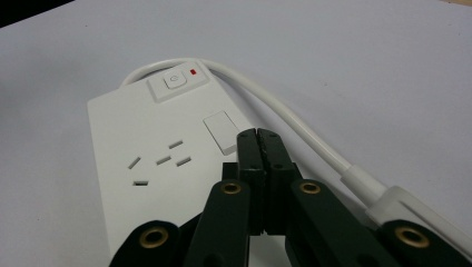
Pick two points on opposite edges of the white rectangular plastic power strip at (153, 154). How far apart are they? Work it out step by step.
Real span ≈ 8.1 cm
Opposite edges: (99, 178), (244, 117)
Apparent span = sqrt((244 - 99)^2 + (178 - 117)^2) = 157 px
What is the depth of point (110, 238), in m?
0.101
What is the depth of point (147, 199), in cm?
11.1
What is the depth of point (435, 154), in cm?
13.7
